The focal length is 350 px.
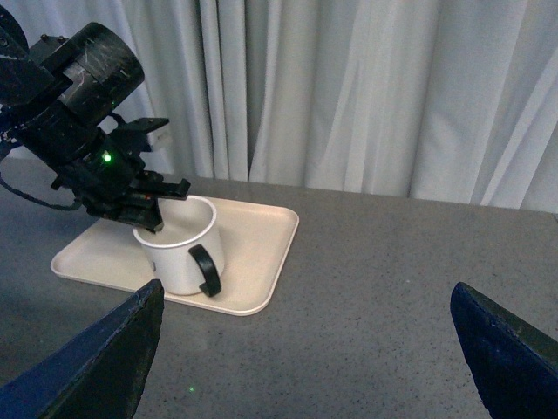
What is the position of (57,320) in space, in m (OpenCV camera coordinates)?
(-0.256, 0.124, 0.398)

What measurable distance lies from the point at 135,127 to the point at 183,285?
0.189 meters

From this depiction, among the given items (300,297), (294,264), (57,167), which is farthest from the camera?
(294,264)

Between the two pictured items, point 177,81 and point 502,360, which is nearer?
point 502,360

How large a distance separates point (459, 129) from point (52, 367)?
22.56 inches

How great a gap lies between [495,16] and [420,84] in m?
0.125

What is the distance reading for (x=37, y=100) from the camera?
27.1 cm

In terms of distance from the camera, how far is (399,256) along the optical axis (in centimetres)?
48.7

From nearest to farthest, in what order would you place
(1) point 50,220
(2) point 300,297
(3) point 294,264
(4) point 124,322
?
(4) point 124,322 → (2) point 300,297 → (3) point 294,264 → (1) point 50,220

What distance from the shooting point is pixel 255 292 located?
1.408 feet

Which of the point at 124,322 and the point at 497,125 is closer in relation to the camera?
the point at 124,322

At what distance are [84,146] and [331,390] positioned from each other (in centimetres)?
31.8

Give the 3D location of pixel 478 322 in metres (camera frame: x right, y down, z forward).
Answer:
(0.050, 0.027, 0.087)

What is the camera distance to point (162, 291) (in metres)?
0.101

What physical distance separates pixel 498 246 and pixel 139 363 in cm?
54.9

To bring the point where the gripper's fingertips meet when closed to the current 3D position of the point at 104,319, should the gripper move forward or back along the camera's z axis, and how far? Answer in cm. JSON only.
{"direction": "back", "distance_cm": 2.1}

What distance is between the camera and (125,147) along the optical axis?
0.357 m

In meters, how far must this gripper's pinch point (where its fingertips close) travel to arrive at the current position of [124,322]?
0.048

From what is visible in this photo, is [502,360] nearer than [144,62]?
Yes

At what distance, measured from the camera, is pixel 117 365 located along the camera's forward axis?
0.075m

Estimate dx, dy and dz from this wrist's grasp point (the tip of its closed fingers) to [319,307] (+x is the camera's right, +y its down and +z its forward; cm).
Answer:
(3.9, 8.8, 30.8)

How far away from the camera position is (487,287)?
0.431 m

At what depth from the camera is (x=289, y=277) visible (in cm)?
45.4

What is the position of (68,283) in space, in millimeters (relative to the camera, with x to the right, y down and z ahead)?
(-276, 91, 450)

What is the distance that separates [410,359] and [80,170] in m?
0.368

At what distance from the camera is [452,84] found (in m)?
0.491

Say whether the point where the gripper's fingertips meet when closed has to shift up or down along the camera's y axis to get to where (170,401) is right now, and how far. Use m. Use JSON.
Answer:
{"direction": "down", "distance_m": 0.150}
